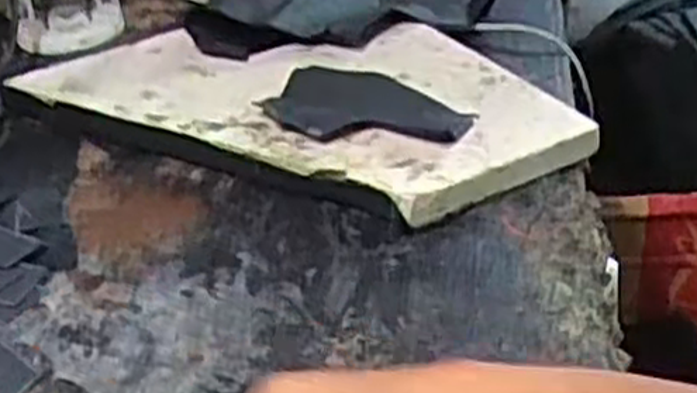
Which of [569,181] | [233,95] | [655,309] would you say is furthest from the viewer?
[655,309]

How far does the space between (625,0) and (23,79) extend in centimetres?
92.1

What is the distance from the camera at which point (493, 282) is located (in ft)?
1.66

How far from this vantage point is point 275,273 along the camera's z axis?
0.53 m

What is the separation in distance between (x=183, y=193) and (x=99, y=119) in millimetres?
91

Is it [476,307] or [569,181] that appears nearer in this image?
[476,307]

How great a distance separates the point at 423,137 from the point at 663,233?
0.23 m

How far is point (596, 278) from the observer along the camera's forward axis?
50.8cm

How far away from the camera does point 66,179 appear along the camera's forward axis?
0.63 meters

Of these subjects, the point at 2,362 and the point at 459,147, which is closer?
the point at 2,362

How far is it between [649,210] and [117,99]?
0.37 meters

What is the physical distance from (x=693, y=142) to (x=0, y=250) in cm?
85.7

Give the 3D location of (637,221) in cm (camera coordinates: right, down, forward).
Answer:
(20.3, 1.8, 71.9)

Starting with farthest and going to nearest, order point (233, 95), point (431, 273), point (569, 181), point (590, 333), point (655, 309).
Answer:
point (655, 309) → point (233, 95) → point (569, 181) → point (431, 273) → point (590, 333)

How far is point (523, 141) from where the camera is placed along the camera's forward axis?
0.59 m

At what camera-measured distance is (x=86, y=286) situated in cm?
53.6

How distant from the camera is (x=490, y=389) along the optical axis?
0.957ft

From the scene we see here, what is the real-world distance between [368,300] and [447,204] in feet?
0.27

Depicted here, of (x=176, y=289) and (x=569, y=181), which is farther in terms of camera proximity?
(x=569, y=181)

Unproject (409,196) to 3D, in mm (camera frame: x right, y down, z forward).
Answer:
(33, 0, 554)

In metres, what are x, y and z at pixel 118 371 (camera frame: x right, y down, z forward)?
(-0.108, 0.082, 0.475)

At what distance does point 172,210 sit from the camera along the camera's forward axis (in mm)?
592

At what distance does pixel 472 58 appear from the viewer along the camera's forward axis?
0.68m
